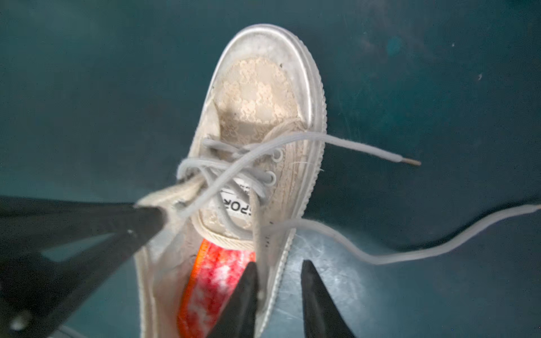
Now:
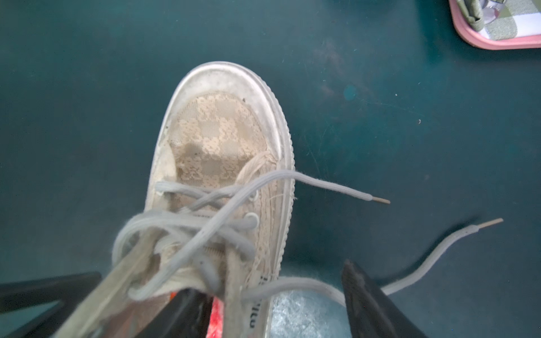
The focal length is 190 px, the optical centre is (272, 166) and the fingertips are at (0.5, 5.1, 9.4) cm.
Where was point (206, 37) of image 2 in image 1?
out of view
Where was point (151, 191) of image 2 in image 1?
[196, 142]
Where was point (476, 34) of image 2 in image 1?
out of view
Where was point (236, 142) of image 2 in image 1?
[270, 107]
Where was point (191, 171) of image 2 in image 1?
[229, 129]
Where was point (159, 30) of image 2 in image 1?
out of view
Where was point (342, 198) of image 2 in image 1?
[370, 159]
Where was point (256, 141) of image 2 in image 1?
[288, 107]
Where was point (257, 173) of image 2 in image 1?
[281, 135]
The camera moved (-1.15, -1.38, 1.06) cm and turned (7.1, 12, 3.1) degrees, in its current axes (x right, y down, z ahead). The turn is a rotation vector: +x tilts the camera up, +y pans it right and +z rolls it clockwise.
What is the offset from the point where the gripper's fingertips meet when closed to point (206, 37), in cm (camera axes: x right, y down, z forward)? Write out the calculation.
Match in image 1: out of view, so can't triangulate
Estimated depth ≈ 19.3 cm
Right of the camera ≈ -6.7 cm
Down from the camera ≈ -12.2 cm
Offset = (right, down, depth) − fingertips = (-6.7, -12.2, 19.3) − (0.5, 5.1, 9.4) = (-7.2, -17.3, 9.9) cm
If I closed now, would that point be between the fingertips? no
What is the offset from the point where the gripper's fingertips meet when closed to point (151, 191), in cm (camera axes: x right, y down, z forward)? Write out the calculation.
Match in image 1: (196, 142)
Lens distortion: small, but non-square pixels can throw off triangulation
Estimated depth ≈ 12.1 cm
Right of the camera = (x − centre x) × depth / focal length = (151 − 272) × 12.1 / 190 = -7.7 cm
Down from the camera = (y − centre y) × depth / focal length = (191 − 166) × 12.1 / 190 = 1.6 cm
Offset = (right, down, depth) − fingertips = (-7.7, 1.6, 12.1) − (0.5, 5.1, 9.4) = (-8.2, -3.5, 2.7) cm
If I closed now, would that point be between the fingertips? no
